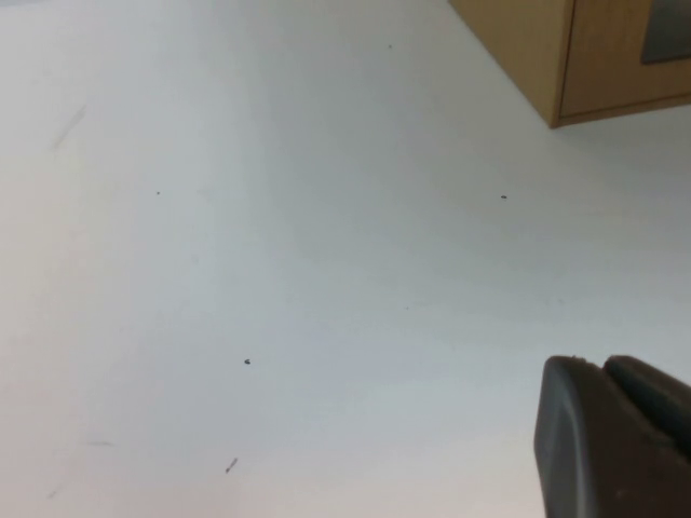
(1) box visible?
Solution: yes
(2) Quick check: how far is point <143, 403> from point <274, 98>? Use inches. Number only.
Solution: 10.5
